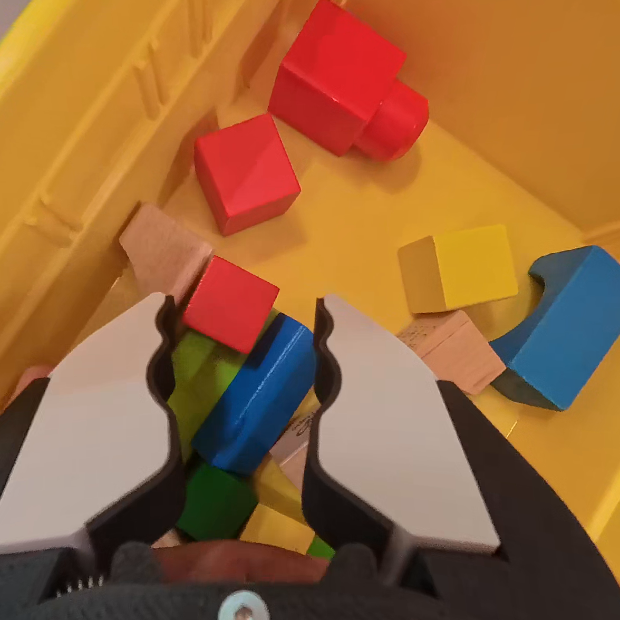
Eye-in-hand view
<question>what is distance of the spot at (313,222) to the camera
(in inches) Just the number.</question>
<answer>7.4</answer>
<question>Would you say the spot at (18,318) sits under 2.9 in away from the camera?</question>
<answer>no</answer>
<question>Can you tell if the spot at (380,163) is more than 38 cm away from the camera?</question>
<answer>no</answer>
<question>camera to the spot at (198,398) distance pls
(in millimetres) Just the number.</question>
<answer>153</answer>
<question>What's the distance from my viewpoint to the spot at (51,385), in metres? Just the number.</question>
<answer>0.082</answer>
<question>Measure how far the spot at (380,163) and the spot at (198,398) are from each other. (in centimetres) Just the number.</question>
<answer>12.8</answer>
